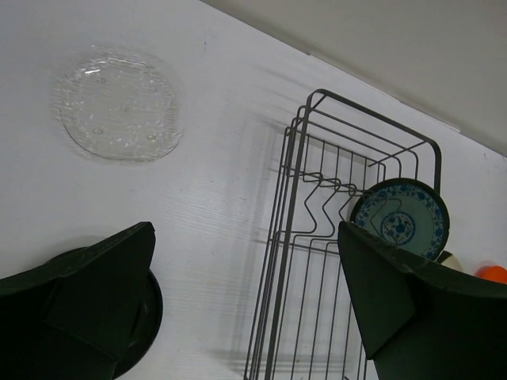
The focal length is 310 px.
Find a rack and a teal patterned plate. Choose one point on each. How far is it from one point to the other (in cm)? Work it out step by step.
Rack: at (342, 148), depth ≈ 53.8 cm
Teal patterned plate: at (400, 210), depth ≈ 47.1 cm
Difference across the image ≈ 12.6 cm
Depth difference = 53.8 - 47.1 = 6.7 cm
Distance = √(difference across the image² + depth difference²) = √(12.6² + 6.7²) = 14.3 cm
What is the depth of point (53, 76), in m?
0.360
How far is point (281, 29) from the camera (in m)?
0.499
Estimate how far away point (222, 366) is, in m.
0.407
